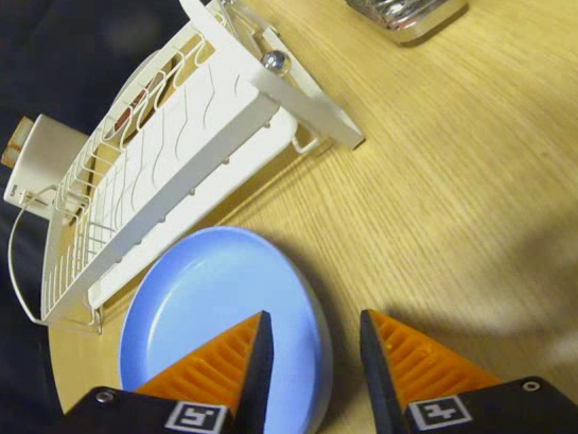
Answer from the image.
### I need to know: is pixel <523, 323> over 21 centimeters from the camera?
No

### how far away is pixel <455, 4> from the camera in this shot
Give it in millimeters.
Approximately 164 millimeters

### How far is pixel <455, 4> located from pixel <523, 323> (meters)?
Approximately 0.214 meters

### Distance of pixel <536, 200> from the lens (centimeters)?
Approximately 12.3 centimeters

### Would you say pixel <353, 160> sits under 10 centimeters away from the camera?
No

